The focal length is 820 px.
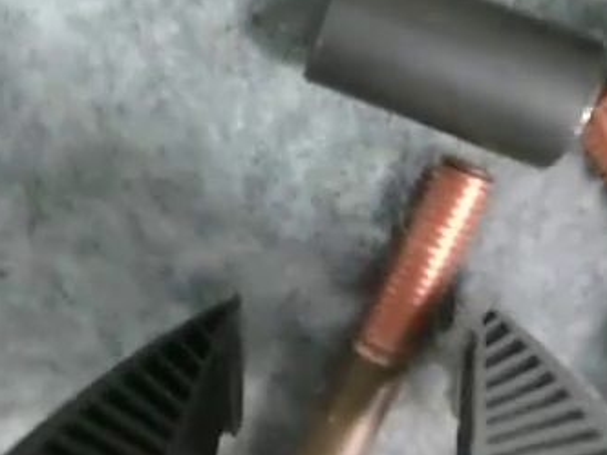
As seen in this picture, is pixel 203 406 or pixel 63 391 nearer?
pixel 203 406

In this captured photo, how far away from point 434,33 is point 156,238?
0.166ft

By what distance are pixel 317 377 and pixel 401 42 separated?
5.3cm

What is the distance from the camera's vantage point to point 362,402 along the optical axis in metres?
0.117

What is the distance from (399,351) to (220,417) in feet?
0.088

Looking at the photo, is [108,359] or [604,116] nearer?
[604,116]

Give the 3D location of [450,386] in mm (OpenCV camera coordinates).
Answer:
(21, 23, 120)

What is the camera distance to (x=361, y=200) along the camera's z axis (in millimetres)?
117

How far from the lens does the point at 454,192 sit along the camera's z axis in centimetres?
10.9

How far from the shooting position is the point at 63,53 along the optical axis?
115mm

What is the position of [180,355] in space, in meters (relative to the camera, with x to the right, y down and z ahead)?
(-0.017, 0.018, 0.114)

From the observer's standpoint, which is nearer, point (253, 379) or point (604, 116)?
point (604, 116)

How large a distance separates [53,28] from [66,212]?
0.027 meters

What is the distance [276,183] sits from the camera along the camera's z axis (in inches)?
4.62

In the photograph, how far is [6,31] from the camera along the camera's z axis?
115 millimetres

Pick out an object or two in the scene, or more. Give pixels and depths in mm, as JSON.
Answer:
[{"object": "crosswise sleeve", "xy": [456, 57], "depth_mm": 97}]

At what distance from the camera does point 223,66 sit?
11.3 cm

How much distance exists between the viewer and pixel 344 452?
0.391 ft
